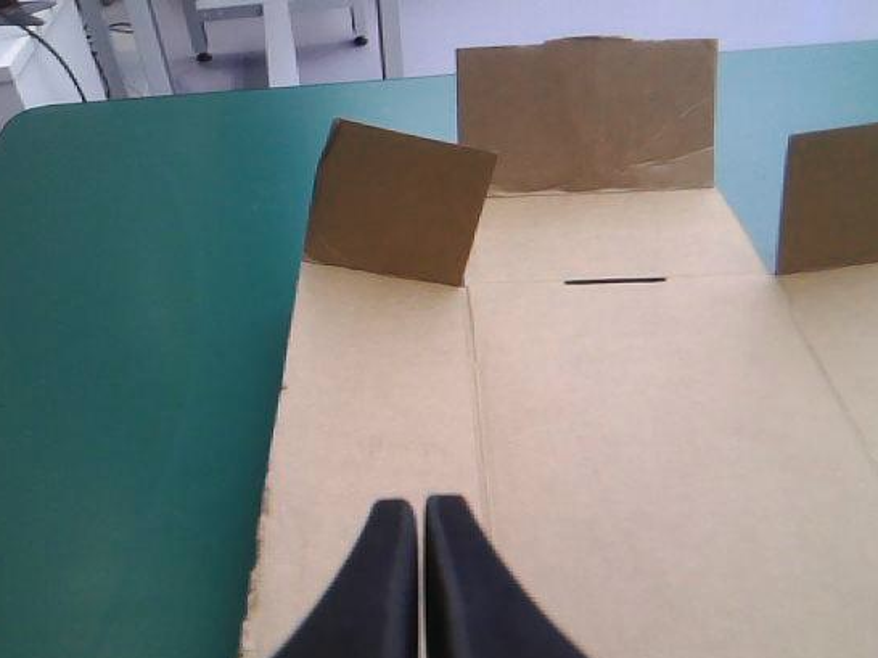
Operator: camera to the brown board @ 859,180 distance pls
(in inches)
Robot: 17.8 in
Operator: Give the lateral move that would center the gripper on the brown board @ 859,180. (in inches)
Robot: 10.0 in right
